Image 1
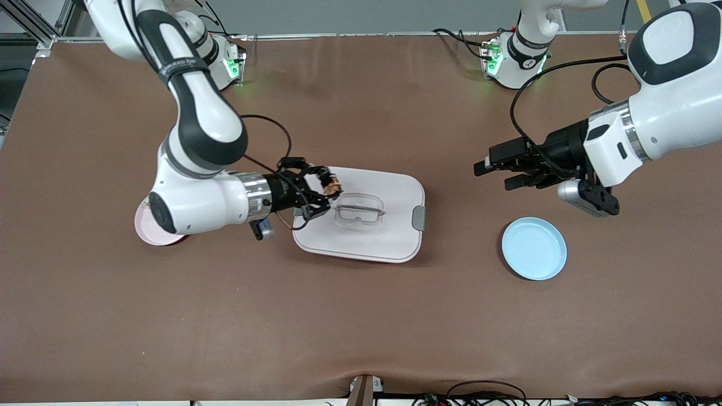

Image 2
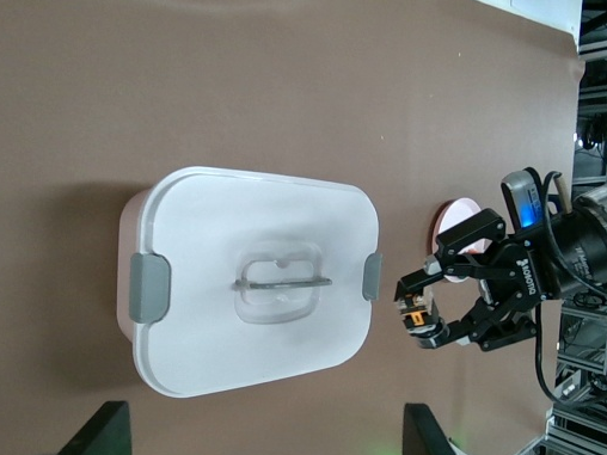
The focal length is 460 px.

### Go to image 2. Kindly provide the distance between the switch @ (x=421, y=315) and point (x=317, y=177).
0.340 m.

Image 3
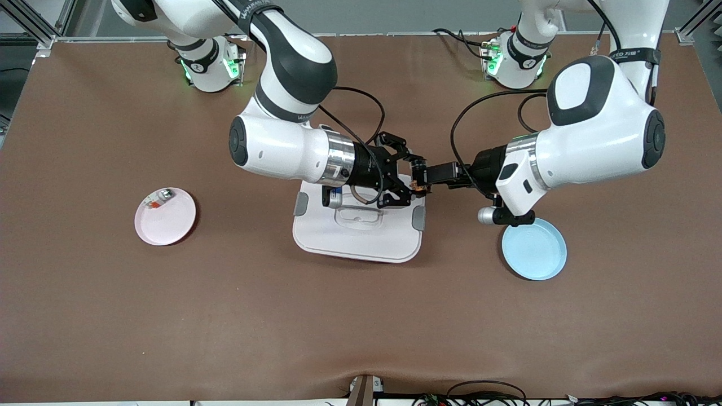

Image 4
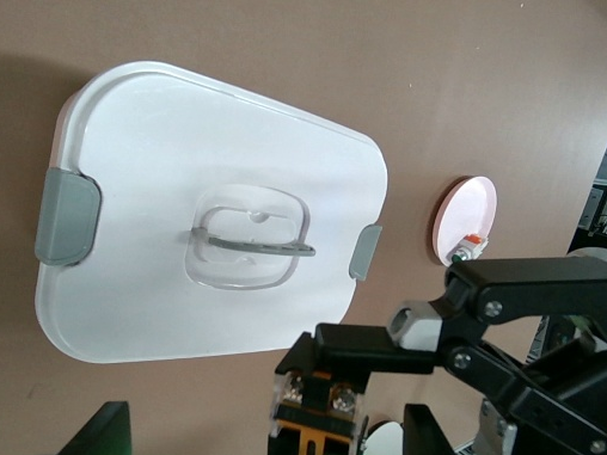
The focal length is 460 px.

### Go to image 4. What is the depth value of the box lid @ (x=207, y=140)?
0.358 m.

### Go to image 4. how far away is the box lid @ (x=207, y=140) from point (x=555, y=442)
0.292 m.

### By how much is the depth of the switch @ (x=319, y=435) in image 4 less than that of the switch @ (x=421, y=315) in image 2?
0.324 m.

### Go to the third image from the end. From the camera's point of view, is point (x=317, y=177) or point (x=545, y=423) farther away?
Point (x=545, y=423).

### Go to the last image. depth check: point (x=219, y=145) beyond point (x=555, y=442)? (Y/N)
Y.

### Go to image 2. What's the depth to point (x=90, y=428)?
0.127 m.

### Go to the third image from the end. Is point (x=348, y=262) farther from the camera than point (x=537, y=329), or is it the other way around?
Point (x=348, y=262).

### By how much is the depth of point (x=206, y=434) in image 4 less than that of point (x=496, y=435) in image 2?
0.575 m.

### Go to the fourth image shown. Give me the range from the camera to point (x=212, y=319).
0.417 m.

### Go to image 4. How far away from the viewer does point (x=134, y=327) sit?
0.368 m.

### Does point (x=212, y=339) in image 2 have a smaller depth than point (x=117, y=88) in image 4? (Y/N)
N.

